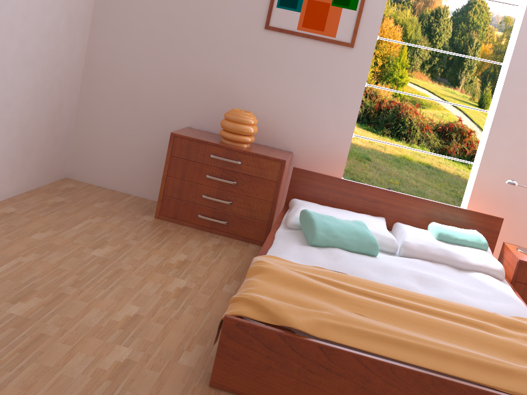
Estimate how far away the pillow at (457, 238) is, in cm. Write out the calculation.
Opposite edges: (427, 229), (487, 242)
Real size ≈ 38.6 cm
Size in pixels = √((487 - 427)² + (242 - 229)²) = 61 px
Focal length ≈ 590 px
Depth = focal length × real size / size in pixels = 590 × 38.6 / 61 = 373.3 cm
